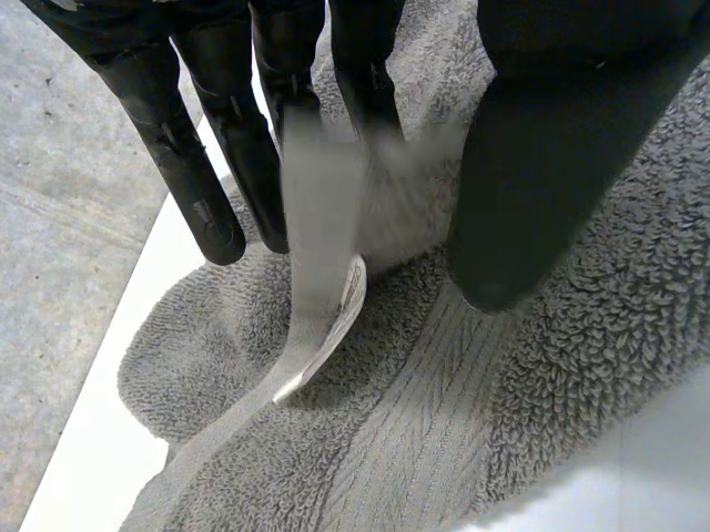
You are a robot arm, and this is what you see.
If I'm looking through this camera, how far away is the point at [24, 344]? (in centimetres)
About 46.1 cm
If I'm looking through this camera, how far away is the point at [118, 315]? (in centimetres)
About 50.5 cm
If I'm looking through this camera, how far away is the point at [14, 392]? (in centimetres)
About 45.2 cm
If I'm looking through this camera, how far away is the point at [66, 54]? (in centimetres)
About 51.7 cm
If I'm looking through this camera, how far away is the point at [182, 339]? (in centimetres)
About 22.9 cm
If I'm looking through this camera, how far away is the point at [28, 110]? (in centimetres)
About 48.5 cm
Can you tell how far the point at [148, 251] is from the camera? (in centimetres)
About 52.4 cm
